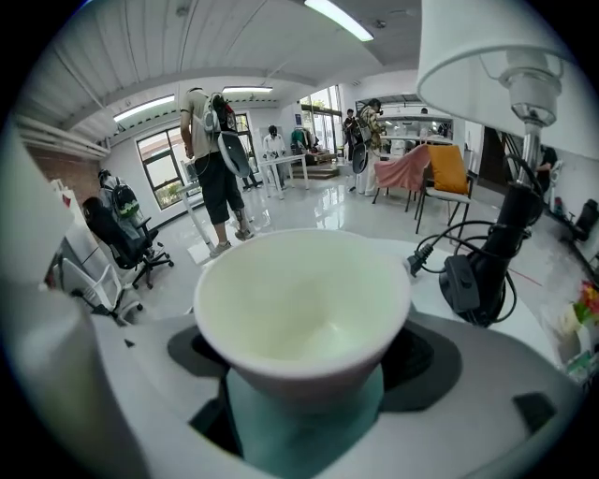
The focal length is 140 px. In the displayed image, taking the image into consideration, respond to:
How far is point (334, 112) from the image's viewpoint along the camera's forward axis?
15.048 feet

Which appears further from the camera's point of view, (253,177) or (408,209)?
(253,177)

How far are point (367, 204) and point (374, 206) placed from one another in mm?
124

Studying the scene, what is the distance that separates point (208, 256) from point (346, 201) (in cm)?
209.2

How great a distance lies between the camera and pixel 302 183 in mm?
3529

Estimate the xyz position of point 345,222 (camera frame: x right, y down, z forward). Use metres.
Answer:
(0.504, -0.193, 1.605)

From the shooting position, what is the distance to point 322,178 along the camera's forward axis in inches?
144.32

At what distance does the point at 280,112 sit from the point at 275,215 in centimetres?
431.0

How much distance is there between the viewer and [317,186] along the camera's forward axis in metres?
3.078

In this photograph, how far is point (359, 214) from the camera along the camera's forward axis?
1.693m

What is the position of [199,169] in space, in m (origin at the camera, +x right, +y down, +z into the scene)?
(-0.909, -0.611, 1.018)

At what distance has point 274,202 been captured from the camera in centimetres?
263.3

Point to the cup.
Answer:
(301, 304)

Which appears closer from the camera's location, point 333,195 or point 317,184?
point 333,195

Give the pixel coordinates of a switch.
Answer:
[461,283]

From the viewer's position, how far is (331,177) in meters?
3.698

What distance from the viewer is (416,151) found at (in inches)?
44.16

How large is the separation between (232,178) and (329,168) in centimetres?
310.8

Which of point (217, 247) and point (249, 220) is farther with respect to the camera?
point (249, 220)
